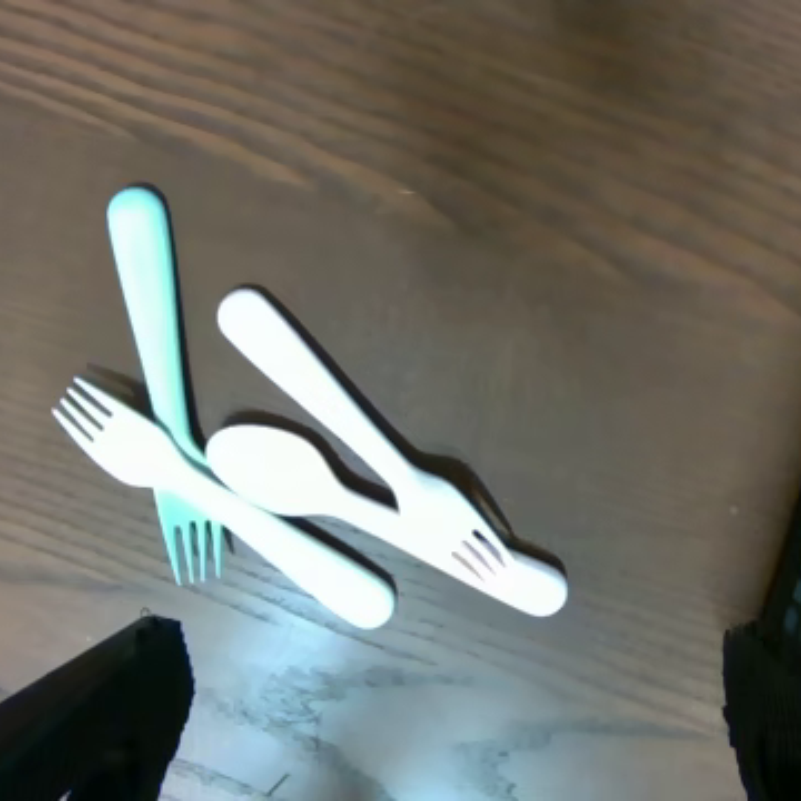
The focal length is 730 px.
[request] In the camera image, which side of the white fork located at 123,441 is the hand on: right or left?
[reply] right
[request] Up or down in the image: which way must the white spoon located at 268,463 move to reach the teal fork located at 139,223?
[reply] up
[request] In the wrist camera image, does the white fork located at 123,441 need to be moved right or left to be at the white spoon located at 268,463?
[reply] right
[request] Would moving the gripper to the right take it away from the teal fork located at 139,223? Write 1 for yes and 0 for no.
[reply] 1
